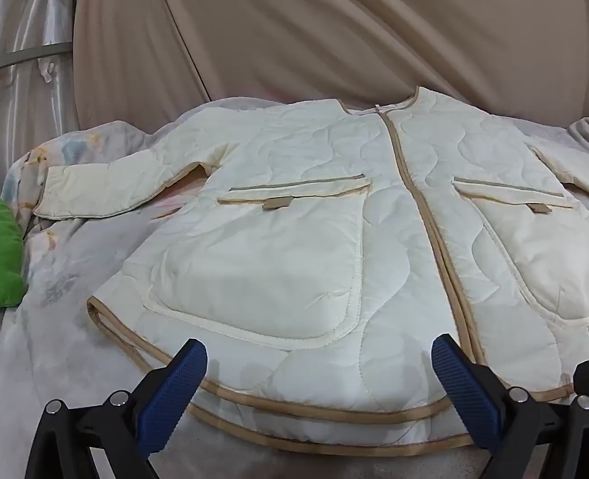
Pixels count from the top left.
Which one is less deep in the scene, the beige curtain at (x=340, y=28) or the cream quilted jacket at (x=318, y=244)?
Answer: the cream quilted jacket
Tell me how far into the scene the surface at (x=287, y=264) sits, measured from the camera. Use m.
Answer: 0.155 meters
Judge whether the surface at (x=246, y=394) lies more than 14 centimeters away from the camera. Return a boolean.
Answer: false
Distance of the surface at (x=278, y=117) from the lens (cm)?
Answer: 49.6 centimeters
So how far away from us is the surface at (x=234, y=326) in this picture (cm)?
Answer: 13.2 centimeters
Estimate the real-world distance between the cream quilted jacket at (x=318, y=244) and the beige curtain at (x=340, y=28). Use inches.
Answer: 18.9 inches
